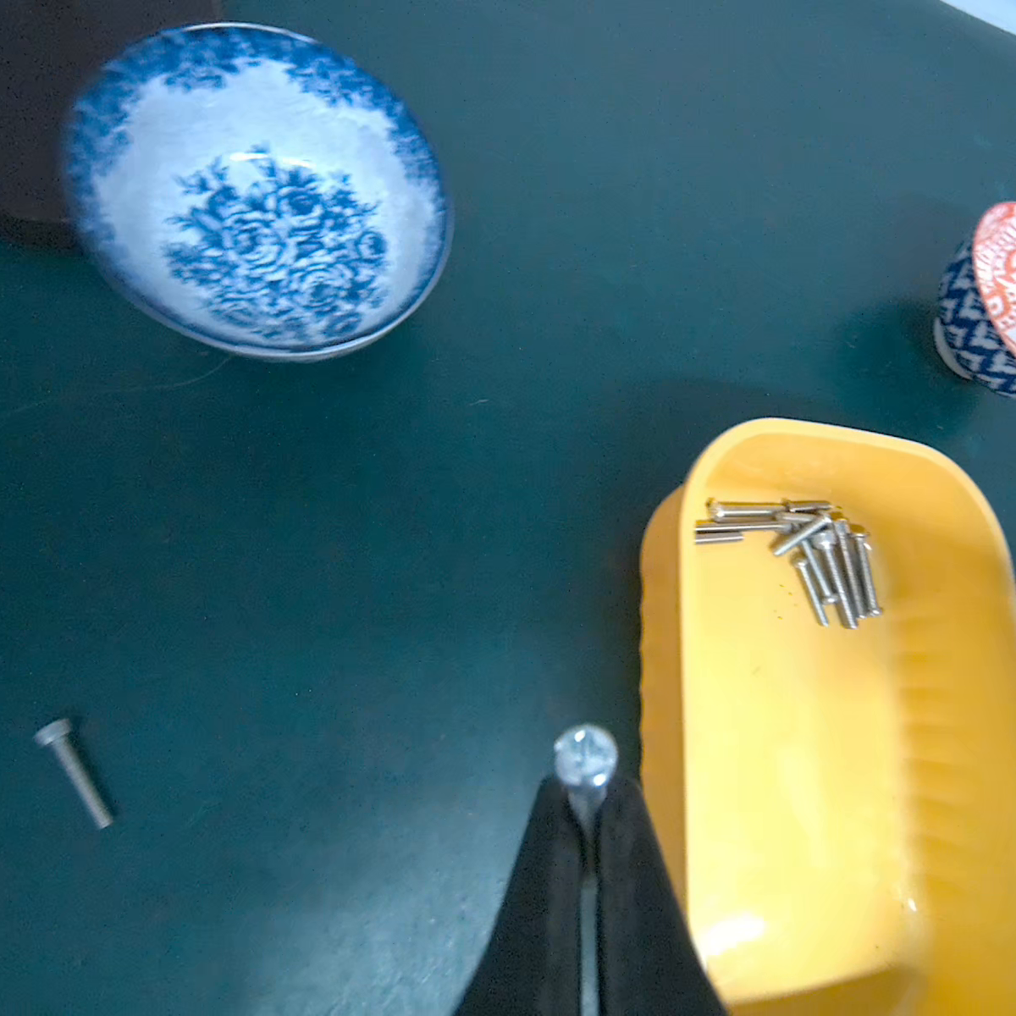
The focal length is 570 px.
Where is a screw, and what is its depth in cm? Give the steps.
Location: (56, 735)
Opposite edges: (48, 724), (108, 808)
Apparent span = √((108 - 48)² + (808 - 724)²) = 103 px
Physical span ≈ 3.1 cm
Depth = focal length · physical span / apparent span = 570 · 3.1 / 103 = 17.2 cm
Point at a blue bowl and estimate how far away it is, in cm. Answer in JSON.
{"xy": [254, 184], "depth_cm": 22.4}
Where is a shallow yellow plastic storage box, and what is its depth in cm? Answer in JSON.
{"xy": [847, 759], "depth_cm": 26.7}
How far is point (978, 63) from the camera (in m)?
0.453
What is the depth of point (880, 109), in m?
0.396
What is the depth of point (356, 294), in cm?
23.1
